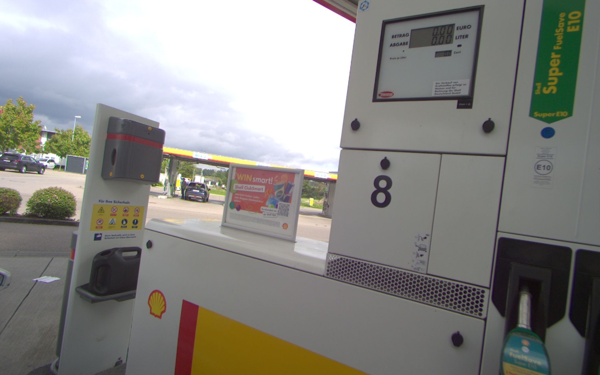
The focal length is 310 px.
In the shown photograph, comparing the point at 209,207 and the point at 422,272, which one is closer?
the point at 422,272

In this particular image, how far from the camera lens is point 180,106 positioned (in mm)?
2064

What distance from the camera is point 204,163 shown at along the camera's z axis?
2930cm

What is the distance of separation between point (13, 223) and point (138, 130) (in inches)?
315

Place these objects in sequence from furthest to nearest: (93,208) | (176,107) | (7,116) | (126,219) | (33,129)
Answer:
(33,129), (7,116), (93,208), (126,219), (176,107)

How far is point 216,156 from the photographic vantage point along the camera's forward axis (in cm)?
2390

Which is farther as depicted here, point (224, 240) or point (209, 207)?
point (209, 207)

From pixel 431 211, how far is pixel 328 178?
9.89 metres

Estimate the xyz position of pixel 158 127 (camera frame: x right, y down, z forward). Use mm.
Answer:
(-938, -432, 2020)

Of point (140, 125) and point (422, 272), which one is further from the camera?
point (422, 272)

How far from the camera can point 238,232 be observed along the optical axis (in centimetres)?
1239

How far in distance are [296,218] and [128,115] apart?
20.8 meters

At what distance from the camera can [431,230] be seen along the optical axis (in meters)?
27.4

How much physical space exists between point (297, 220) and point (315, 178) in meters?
7.32

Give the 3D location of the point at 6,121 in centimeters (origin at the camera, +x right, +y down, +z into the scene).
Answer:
(-3030, -732, 3166)

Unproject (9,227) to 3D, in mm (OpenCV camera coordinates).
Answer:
(-6482, 686, 6839)

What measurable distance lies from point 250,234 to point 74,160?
44.6 meters

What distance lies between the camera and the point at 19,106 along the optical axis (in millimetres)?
33037

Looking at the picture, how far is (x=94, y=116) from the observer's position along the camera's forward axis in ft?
6.25

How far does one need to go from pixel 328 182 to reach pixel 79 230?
80.6 feet

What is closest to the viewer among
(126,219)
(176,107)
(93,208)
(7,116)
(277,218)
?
(176,107)

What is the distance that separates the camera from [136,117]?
2122mm

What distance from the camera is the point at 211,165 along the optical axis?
26693mm
